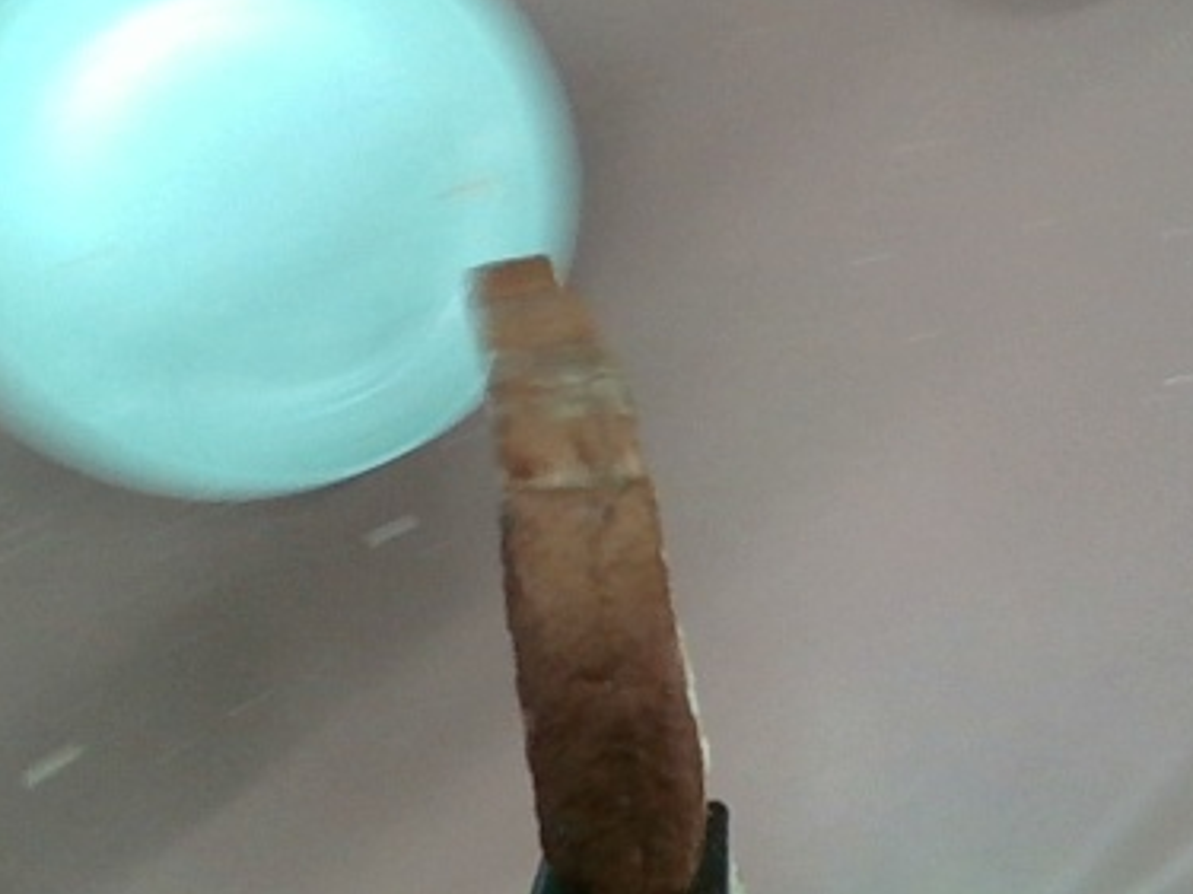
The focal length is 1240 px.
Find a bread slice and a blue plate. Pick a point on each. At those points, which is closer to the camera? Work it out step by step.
Bread slice: pixel (612, 730), depth ~ 12.1 cm
Blue plate: pixel (214, 132), depth ~ 41.1 cm
Depths: 12.1 < 41.1
Answer: bread slice
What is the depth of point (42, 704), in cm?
46.4
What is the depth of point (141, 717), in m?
0.479
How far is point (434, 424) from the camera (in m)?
0.461
